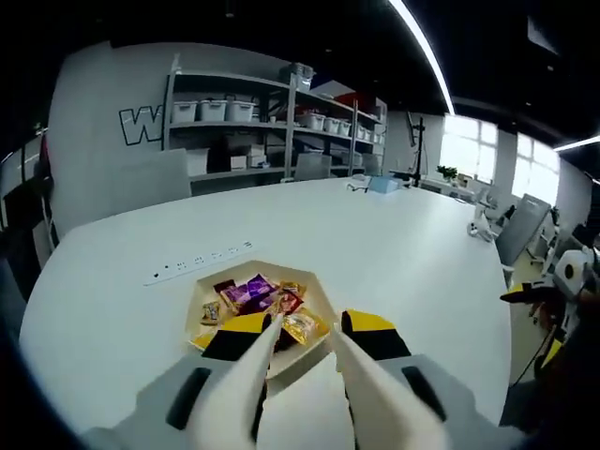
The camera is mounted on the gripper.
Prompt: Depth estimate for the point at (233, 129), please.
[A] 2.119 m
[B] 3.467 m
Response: [A]

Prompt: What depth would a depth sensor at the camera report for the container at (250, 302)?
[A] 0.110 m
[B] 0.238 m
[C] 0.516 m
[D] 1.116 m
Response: [B]

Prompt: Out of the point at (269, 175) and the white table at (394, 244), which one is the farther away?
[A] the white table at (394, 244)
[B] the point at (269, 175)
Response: [B]

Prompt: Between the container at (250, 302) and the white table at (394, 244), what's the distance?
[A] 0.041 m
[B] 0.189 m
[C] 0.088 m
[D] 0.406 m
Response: [D]

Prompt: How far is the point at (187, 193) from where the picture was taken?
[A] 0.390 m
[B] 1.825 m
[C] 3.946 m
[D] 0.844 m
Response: [D]

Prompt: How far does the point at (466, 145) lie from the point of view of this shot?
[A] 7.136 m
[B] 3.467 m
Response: [B]

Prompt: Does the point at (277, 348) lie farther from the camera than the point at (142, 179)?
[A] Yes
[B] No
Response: [B]

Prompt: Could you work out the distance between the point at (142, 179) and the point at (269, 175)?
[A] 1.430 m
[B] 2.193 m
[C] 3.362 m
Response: [B]

